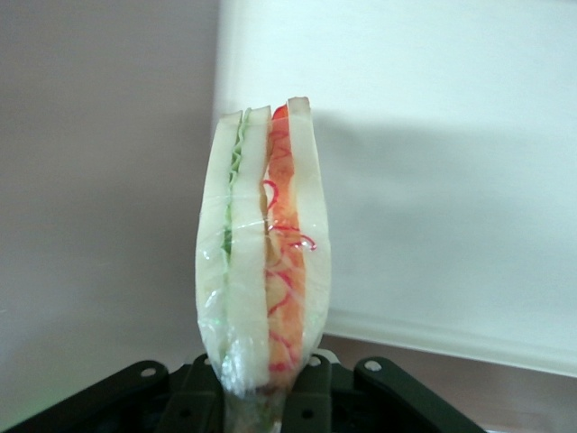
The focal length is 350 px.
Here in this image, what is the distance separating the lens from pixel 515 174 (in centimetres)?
23.4

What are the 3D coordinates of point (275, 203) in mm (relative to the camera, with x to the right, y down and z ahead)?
(-5, -6, 123)

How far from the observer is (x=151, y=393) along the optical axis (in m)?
0.106

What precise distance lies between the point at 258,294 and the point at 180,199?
179mm

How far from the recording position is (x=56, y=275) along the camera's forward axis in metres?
0.307

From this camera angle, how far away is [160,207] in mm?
270

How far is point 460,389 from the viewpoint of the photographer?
0.327 m

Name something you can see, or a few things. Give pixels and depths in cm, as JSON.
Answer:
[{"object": "sandwich", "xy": [263, 255], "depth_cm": 11.3}]

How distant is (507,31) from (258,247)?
199mm

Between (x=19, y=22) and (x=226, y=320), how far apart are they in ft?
0.813

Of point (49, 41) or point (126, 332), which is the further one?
point (126, 332)

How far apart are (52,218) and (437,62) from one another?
30.7cm

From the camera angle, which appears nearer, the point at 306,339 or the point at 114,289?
the point at 306,339

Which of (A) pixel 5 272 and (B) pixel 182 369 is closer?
(B) pixel 182 369

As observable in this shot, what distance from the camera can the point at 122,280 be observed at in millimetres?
303

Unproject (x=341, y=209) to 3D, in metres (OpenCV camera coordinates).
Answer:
(0.037, -0.008, 0.256)

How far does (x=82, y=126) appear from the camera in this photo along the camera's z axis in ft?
0.813

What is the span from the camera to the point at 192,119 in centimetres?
24.0
